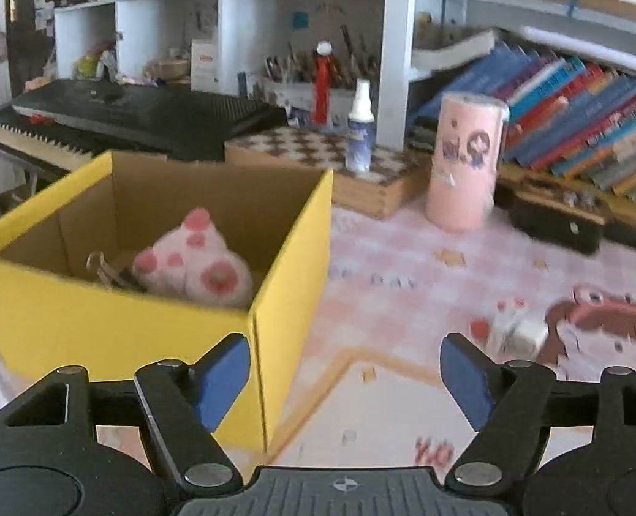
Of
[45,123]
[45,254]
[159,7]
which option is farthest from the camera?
[159,7]

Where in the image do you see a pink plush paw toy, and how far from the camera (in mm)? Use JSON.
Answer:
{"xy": [187, 264], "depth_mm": 357}

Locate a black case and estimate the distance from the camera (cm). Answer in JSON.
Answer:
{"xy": [562, 212], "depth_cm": 50.7}

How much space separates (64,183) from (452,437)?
382 millimetres

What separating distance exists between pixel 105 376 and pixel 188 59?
98.2 centimetres

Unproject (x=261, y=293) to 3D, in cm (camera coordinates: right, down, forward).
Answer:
(-2.9, 1.8, 23.3)

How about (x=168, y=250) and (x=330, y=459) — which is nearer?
(x=330, y=459)

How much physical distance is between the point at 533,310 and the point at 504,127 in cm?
21.8

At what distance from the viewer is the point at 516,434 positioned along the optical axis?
0.215 ft

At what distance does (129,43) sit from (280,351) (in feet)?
3.59

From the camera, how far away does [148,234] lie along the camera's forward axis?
0.47m

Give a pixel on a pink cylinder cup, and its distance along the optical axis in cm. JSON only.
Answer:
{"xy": [464, 163], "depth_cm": 50.8}

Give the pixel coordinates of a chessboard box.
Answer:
(321, 160)

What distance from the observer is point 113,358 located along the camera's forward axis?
0.852ft

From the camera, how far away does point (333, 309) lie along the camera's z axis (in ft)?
1.36

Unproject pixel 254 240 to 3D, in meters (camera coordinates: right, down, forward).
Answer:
(-0.061, -0.017, 0.438)

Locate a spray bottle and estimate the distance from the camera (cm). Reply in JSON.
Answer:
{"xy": [359, 130], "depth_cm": 55.5}

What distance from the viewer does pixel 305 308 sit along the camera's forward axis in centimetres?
36.0

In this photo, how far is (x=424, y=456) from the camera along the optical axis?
277 mm

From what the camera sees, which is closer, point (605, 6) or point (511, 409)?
point (511, 409)

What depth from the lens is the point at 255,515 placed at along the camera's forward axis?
0.05 meters

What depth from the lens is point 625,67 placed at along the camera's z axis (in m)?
0.49
